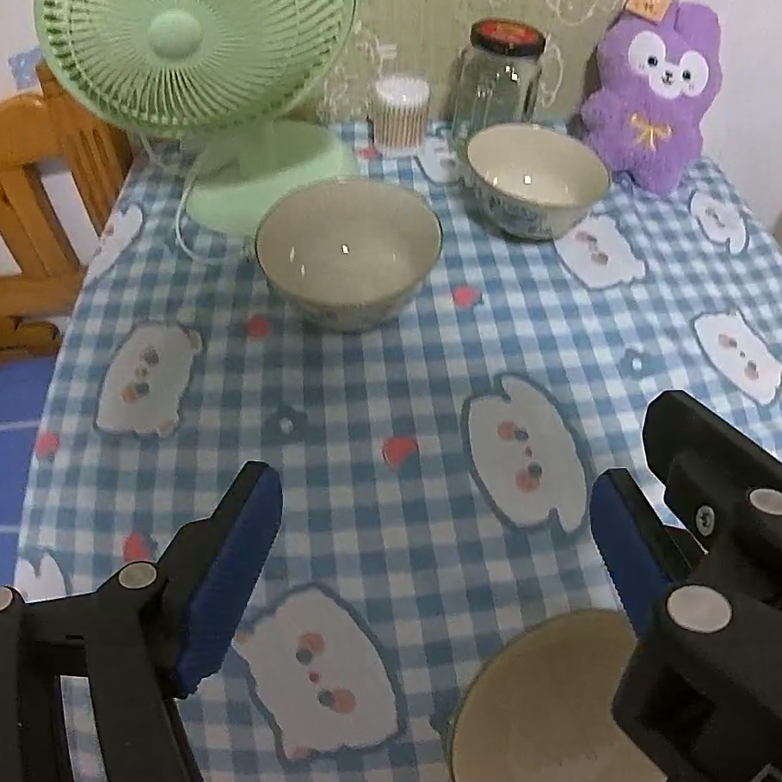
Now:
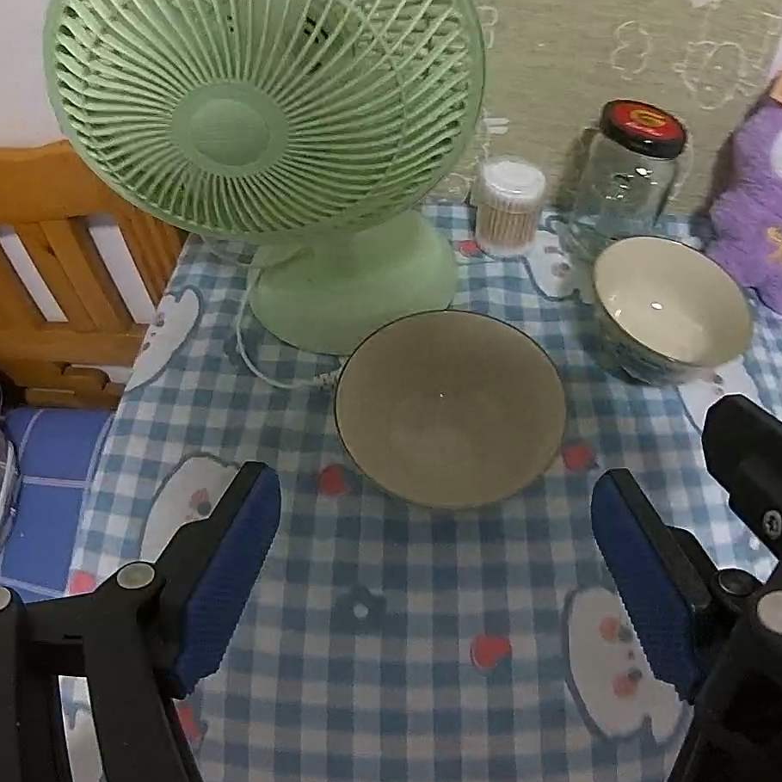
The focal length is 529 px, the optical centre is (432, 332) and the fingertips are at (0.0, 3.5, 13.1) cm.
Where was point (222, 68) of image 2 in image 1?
out of view
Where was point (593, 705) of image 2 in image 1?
[498, 495]
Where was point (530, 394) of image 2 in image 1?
[414, 235]
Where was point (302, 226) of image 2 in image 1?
[226, 112]
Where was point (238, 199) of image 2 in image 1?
[179, 87]
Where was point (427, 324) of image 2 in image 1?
[330, 190]
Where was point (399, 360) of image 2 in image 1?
[308, 218]
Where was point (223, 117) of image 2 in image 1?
[171, 23]
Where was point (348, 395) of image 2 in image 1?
[267, 239]
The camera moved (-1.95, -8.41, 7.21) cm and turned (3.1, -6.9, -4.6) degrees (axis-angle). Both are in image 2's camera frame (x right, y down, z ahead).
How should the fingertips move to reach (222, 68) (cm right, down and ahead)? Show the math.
Match in image 1: out of view, so can't triangulate
Estimated depth ≈ 17.1 cm
Right of the camera ≈ -7.9 cm
Down from the camera ≈ -10.0 cm
Offset = (right, down, depth) - fingertips = (-7.9, -10.0, 17.1) - (0.0, 3.5, 13.1) = (-7.9, -13.5, 4.0) cm
Is that point where the fingertips would close? no
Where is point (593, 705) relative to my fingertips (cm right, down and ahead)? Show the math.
Match in image 1: (498, 495)
Lens distortion: too large to triangulate
Estimated depth ≈ 22.9 cm
Right of the camera ≈ 8.9 cm
Down from the camera ≈ 20.6 cm
Offset = (right, down, depth) - fingertips = (8.9, 20.6, 22.9) - (0.0, 3.5, 13.1) = (8.9, 17.1, 9.8) cm
Is that point where the fingertips would close? no
